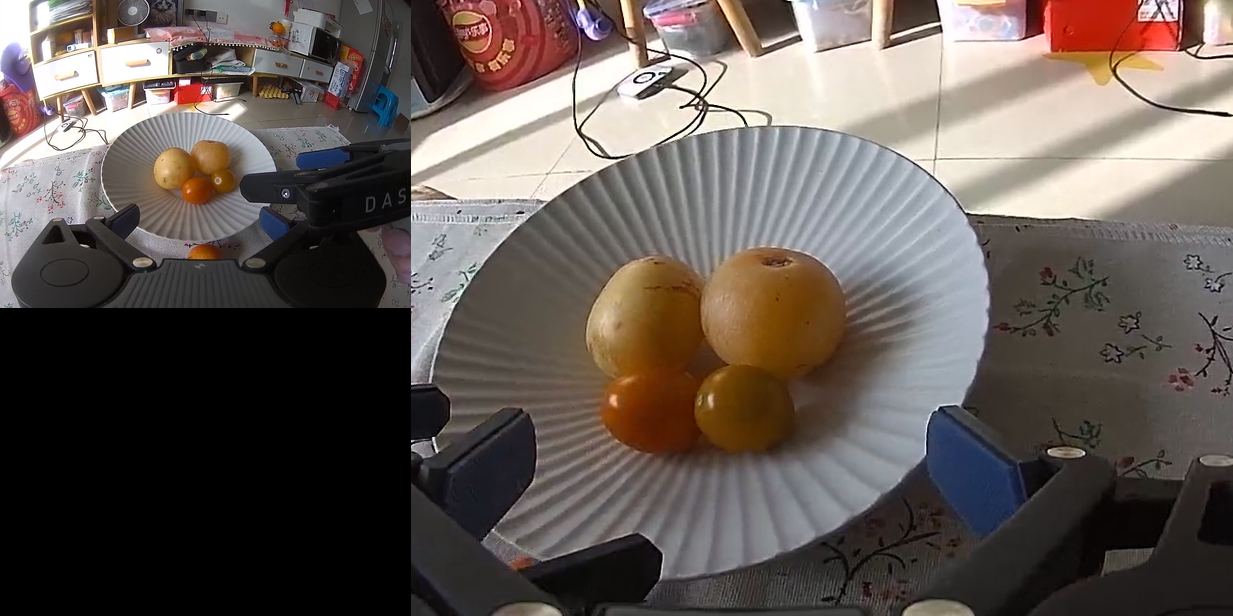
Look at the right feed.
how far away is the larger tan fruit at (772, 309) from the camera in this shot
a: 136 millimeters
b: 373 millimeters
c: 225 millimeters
c

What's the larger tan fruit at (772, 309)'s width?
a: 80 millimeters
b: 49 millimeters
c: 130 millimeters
b

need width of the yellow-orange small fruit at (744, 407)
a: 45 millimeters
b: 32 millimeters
b

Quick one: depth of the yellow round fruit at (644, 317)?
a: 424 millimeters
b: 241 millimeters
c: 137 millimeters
b

